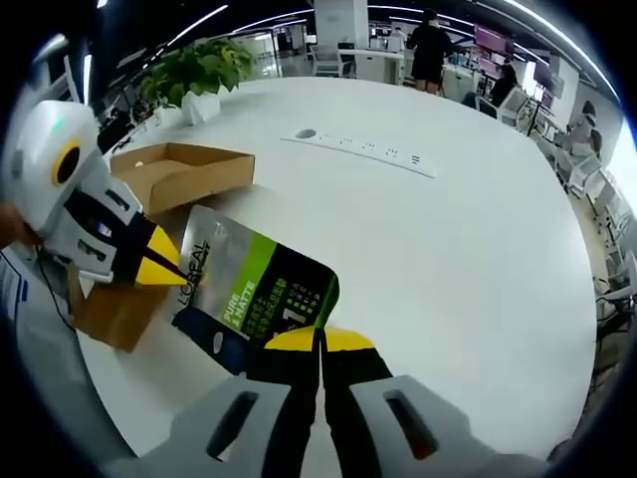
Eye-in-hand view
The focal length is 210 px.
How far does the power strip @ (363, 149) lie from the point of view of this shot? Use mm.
330 millimetres
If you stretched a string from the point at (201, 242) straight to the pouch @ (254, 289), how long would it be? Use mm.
60 millimetres
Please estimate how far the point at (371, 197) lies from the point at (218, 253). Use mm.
192 millimetres
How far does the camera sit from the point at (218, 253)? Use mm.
151 millimetres
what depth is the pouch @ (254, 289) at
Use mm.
146 millimetres
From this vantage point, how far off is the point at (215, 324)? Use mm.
145 millimetres
